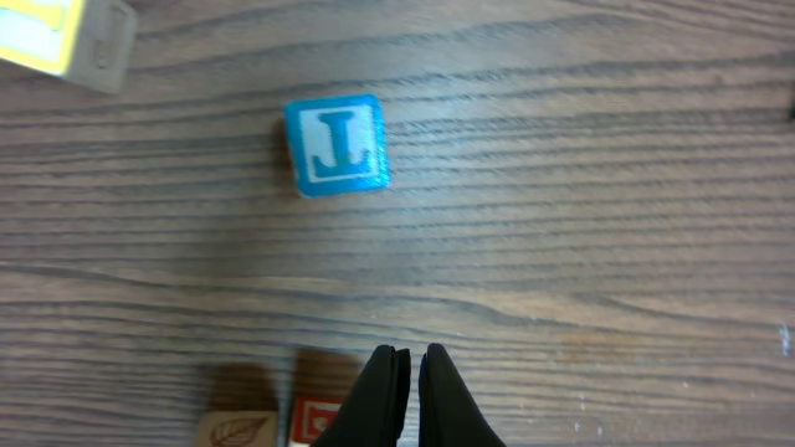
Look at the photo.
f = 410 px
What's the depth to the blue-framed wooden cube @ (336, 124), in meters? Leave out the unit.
0.125
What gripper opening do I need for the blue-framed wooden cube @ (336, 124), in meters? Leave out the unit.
0.029
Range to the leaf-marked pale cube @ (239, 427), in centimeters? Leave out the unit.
15.2
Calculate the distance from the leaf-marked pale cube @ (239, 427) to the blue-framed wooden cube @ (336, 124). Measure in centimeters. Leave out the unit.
11.9
